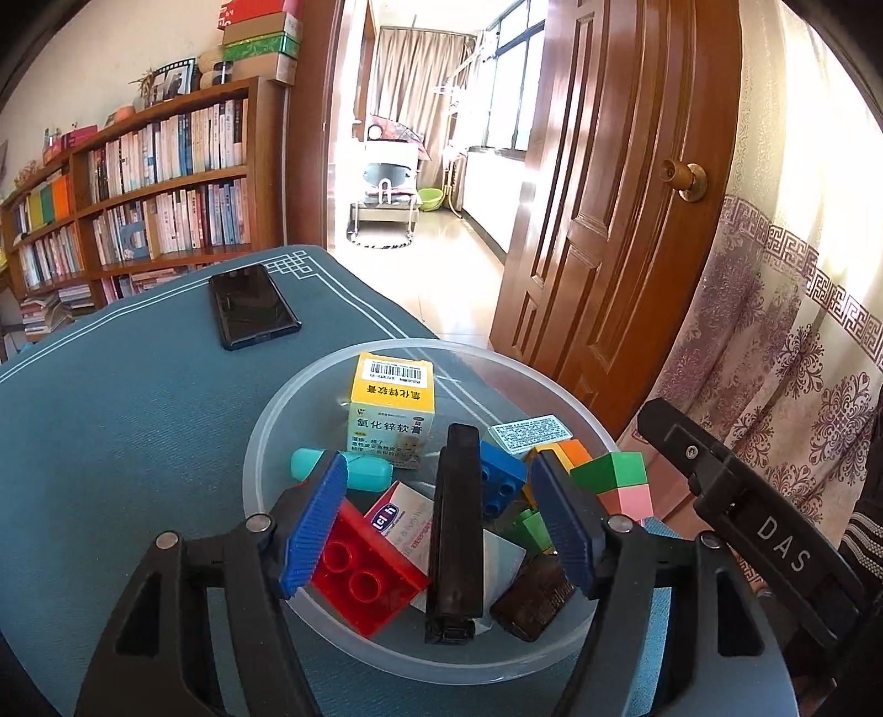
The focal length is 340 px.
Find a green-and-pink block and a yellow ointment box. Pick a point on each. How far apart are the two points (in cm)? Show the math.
Green-and-pink block: pixel (617, 481), depth ≈ 14.0 cm
Yellow ointment box: pixel (393, 407), depth ≈ 16.7 cm
Difference across the image ≈ 11.4 cm
Depth difference = 16.7 - 14.0 = 2.7 cm
Straight-line distance = √(difference across the image² + depth difference²) = √(11.4² + 2.7²) = 11.7 cm
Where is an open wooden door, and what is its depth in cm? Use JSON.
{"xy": [607, 221], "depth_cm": 65.3}
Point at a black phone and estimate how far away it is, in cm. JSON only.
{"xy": [251, 304], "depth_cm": 30.5}
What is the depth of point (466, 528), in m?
0.118
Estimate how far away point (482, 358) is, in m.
0.254
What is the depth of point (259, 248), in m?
0.849
